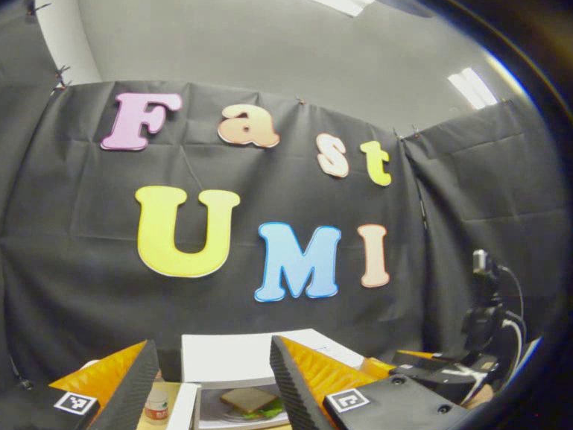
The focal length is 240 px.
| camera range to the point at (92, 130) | 63.3 cm |
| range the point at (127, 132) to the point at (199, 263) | 63.2 cm |
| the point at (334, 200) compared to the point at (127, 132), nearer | the point at (127, 132) |
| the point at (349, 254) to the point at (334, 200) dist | 26.7 cm |
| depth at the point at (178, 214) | 72.8 cm |
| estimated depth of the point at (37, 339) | 33.8 cm |
